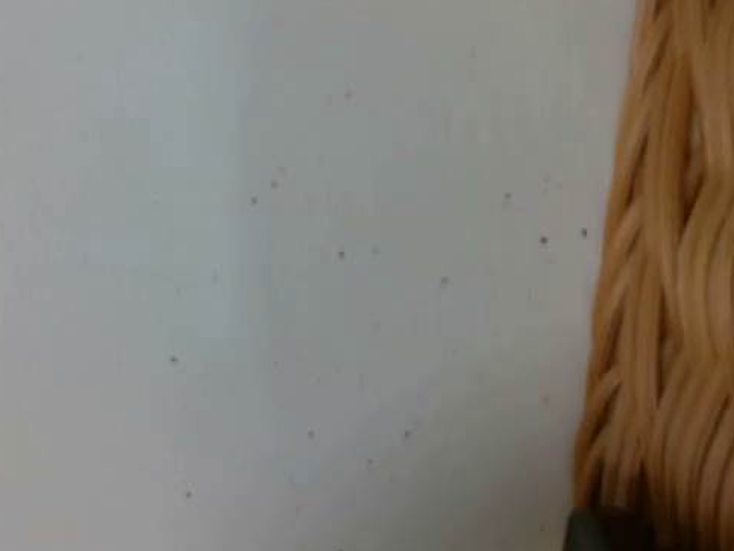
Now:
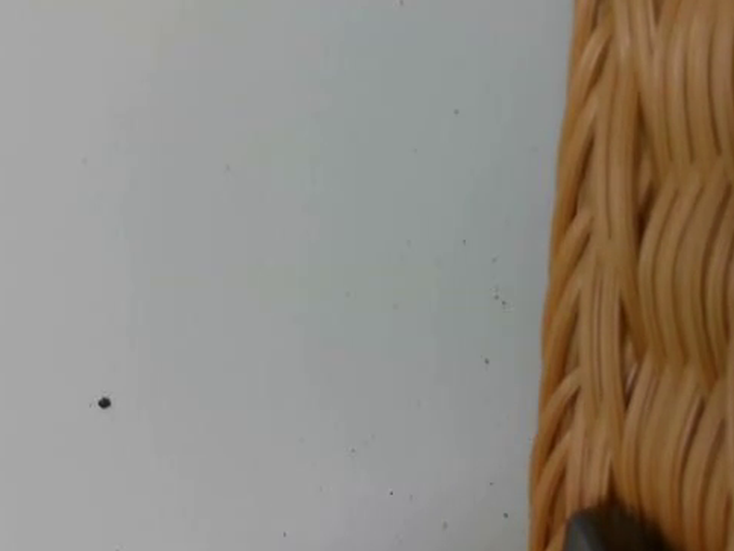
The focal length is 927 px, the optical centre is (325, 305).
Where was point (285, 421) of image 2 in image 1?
[155, 169]
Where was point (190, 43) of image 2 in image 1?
out of view
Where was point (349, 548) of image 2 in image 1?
[322, 347]
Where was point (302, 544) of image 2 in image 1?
[240, 358]
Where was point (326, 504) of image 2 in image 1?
[266, 289]
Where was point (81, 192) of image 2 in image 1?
out of view
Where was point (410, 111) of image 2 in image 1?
out of view
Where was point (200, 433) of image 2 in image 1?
[2, 222]
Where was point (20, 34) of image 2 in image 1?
out of view
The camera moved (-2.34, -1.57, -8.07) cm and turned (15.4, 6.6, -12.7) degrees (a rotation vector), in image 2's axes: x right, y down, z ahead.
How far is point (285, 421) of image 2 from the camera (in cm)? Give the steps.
Same point in image 1: (155, 169)
Lens distortion: small
Without the rotation = (155, 169) rotated by (-15.4, -6.6, 12.7) degrees = (51, 371)
Parallax in x = 51 - 285 = -234 px
Pixels from centre = 51 - 325 = -274 px
Depth = (focal length * move right - pixels from centre * move ahead) / parallax = (927 * (-2.34) - (-274) * (-8.07)) / (-234) = (-2169.18 - 2211.18) / (-234) = -4380.36 / (-234) = 18.7 cm
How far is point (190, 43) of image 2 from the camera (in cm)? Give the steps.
Same point in image 1: out of view, so can't triangulate
Estimated depth ~ 17.8 cm
